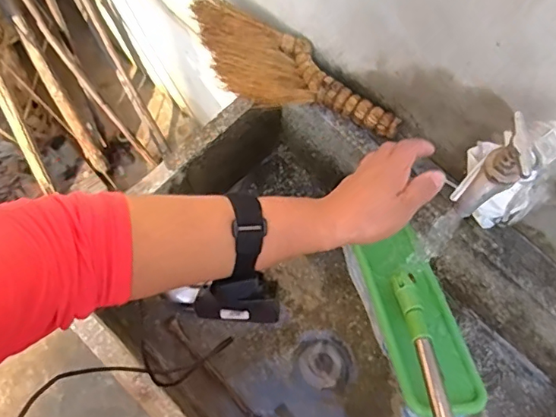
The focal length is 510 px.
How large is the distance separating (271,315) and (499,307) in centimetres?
47.1

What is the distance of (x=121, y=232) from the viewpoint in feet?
1.217

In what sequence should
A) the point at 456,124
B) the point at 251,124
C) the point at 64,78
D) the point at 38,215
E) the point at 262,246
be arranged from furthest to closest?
the point at 64,78
the point at 251,124
the point at 456,124
the point at 262,246
the point at 38,215

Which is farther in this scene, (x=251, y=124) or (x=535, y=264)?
(x=251, y=124)

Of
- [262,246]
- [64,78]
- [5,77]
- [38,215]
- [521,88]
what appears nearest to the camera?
[38,215]

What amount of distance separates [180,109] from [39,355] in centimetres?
81.7

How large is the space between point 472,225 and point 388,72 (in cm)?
23.7

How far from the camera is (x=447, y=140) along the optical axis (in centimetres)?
68.0

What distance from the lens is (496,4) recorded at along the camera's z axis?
1.560ft

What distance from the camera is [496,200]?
0.571 m

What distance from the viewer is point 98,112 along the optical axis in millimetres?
1589

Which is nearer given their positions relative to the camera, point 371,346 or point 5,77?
point 371,346

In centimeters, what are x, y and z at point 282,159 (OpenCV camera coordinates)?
(1.0, -9.3, 96.8)

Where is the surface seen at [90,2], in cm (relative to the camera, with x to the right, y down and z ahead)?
(-52.5, -57.5, 144.9)

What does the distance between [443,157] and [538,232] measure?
0.509 feet

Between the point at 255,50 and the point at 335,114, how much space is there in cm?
15.5

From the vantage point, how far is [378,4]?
607 mm

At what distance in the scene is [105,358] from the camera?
64.6 centimetres

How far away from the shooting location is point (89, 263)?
0.360 metres

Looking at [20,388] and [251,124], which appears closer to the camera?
[251,124]

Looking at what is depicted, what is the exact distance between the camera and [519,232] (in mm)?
671

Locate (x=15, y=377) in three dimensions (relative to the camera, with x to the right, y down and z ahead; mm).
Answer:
(-716, 462, 1409)

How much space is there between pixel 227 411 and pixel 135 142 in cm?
103.8
